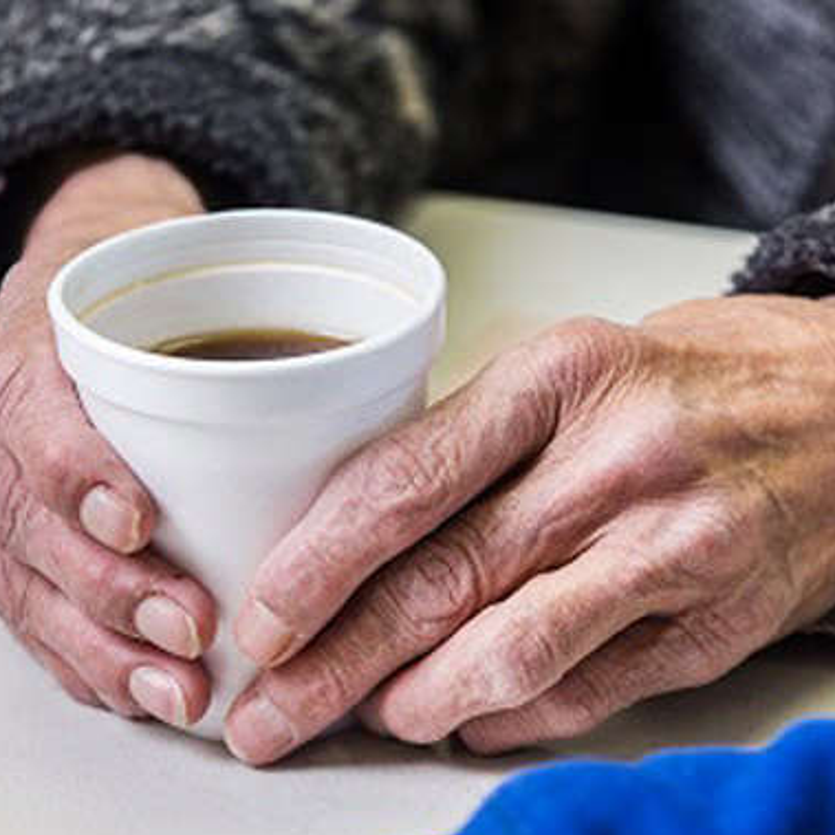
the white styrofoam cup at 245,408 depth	53.5 cm
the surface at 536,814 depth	49.8 cm
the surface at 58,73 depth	71.1 cm
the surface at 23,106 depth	70.2 cm
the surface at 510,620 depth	57.6 cm
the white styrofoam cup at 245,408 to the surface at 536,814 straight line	9.4 cm
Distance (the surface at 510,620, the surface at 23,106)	20.5 cm
